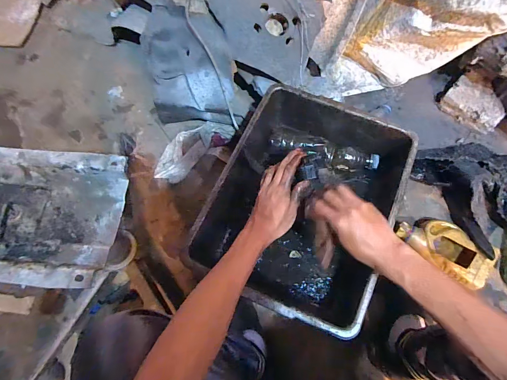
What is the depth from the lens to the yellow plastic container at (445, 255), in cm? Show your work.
Opposite edges: (397, 222), (485, 284)
True size across the line of sight ~ 27.4 cm
Size in the image = sqrt((485 - 397)**2 + (284 - 222)**2) = 108 px
Focal length ~ 300 px
Depth = focal length * true size / size in the image = 300 * 27.4 / 108 = 76.1 cm
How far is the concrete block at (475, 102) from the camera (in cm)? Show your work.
Opposite edges: (451, 85), (499, 123)
True size across the line of sight ~ 17.8 cm
Size in the image = sqrt((499 - 451)**2 + (123 - 85)**2) = 61 px
Depth = focal length * true size / size in the image = 300 * 17.8 / 61 = 87.5 cm
